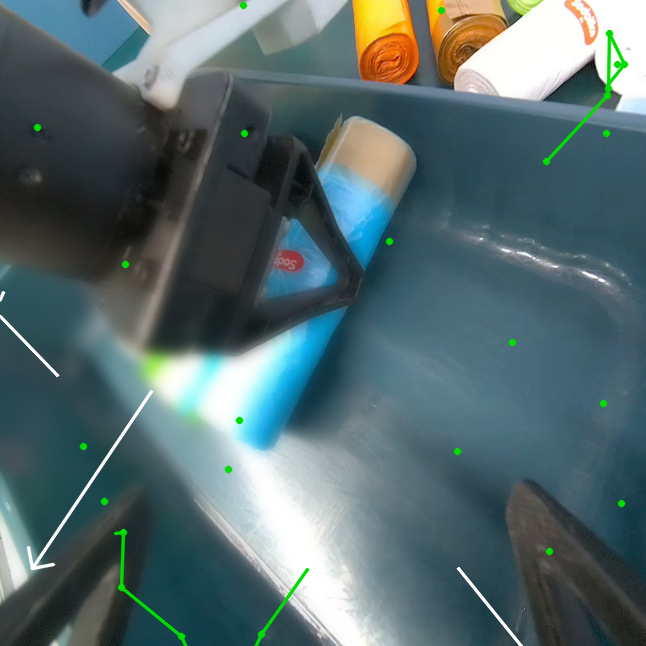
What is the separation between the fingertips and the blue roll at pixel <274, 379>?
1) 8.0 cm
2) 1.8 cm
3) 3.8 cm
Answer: 1) 8.0 cm
